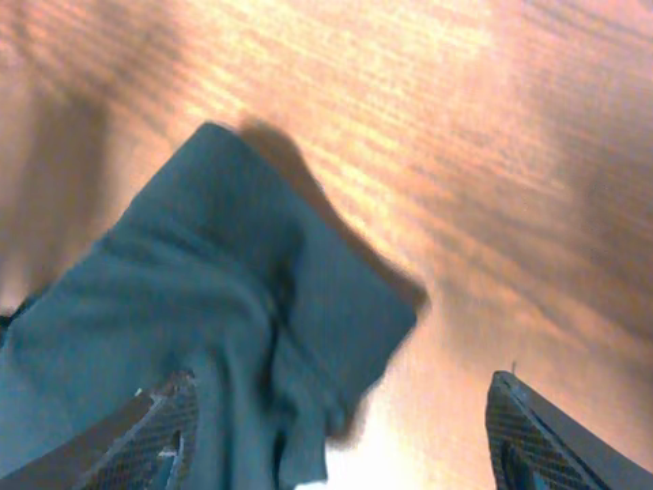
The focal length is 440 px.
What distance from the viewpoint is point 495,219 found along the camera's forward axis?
265mm

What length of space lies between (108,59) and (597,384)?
38.6cm

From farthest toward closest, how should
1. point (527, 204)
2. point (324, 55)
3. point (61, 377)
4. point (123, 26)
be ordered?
point (123, 26)
point (324, 55)
point (527, 204)
point (61, 377)

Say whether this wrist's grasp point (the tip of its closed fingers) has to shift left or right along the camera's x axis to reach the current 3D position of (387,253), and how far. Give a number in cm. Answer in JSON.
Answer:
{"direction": "right", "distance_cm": 3.4}

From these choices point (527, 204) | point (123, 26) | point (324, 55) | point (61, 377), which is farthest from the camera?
point (123, 26)

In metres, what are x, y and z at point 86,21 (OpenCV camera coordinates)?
(-0.181, -0.169, 0.337)

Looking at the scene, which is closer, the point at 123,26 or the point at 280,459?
the point at 280,459

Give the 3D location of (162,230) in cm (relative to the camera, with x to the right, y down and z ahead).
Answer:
(-9.5, -0.8, 25.9)

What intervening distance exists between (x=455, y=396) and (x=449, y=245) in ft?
0.285

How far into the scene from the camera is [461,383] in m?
0.246

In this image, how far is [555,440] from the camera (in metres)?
0.065

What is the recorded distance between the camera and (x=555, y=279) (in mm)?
252

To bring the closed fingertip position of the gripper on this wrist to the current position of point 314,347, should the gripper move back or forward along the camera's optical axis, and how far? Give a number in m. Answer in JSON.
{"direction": "forward", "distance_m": 0.161}

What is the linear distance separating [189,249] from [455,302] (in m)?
0.157

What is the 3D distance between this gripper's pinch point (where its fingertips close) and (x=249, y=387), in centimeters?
16.4

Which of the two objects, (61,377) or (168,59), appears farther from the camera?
(168,59)

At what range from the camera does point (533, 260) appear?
0.256 metres

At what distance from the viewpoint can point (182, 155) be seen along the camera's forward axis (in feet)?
0.891

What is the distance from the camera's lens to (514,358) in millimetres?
245

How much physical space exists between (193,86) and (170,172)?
8.1 cm

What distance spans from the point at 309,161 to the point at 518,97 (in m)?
0.143

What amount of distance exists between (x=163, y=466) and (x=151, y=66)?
307 millimetres

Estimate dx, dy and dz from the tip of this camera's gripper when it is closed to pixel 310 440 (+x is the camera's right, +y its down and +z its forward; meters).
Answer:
(-0.012, 0.074, 0.150)

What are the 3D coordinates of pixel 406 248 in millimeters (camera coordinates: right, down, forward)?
(49, 2, 267)

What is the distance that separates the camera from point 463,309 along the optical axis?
25.5cm

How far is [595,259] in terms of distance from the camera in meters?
0.252

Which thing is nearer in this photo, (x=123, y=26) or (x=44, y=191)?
(x=44, y=191)
